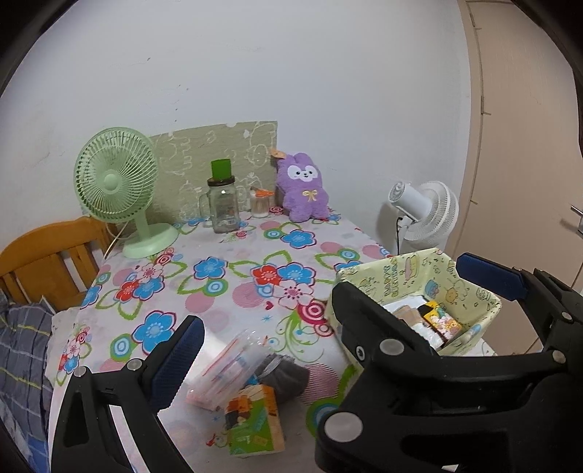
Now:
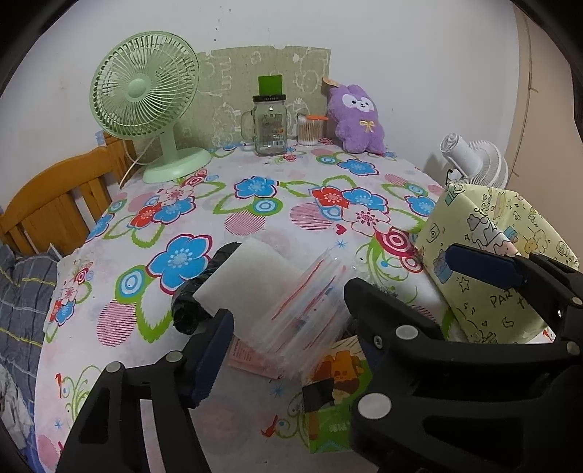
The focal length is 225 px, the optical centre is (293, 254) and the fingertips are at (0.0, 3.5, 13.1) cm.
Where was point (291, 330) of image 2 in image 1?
[212, 382]
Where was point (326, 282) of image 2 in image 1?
[237, 353]
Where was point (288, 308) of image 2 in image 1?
[212, 369]
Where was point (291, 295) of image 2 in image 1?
[214, 362]
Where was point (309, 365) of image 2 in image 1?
[223, 402]
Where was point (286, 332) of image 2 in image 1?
[209, 383]
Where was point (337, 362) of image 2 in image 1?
[241, 401]
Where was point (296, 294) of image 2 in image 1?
[217, 361]
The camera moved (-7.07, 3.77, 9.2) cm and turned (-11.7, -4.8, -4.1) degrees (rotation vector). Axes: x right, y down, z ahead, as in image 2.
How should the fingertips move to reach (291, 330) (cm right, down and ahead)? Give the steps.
Same point in image 1: (212, 382)
Lens distortion: too large to triangulate
Depth by eye ≈ 12.8 cm
Right of the camera ≈ -0.2 cm
Down from the camera ≈ 4.5 cm
From the fingertips = (right, down, depth) − fingertips = (-0.2, 4.5, 12.8) − (0.0, 3.5, 13.1) = (-0.2, 1.0, -0.3) cm
Between the fingers? yes
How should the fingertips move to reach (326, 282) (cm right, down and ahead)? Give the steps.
Same point in image 1: (237, 353)
Lens distortion: too large to triangulate
Depth by eye ≈ 15.4 cm
Right of the camera = (x − centre x) × depth ÷ focal length = (326 − 293) × 15.4 ÷ 225 = 2.3 cm
Down from the camera = (y − centre y) × depth ÷ focal length = (282 − 254) × 15.4 ÷ 225 = 1.9 cm
From the fingertips = (right, down, depth) − fingertips = (2.3, 1.9, 15.4) − (0.0, 3.5, 13.1) = (2.3, -1.6, 2.3) cm
Between the fingers? no
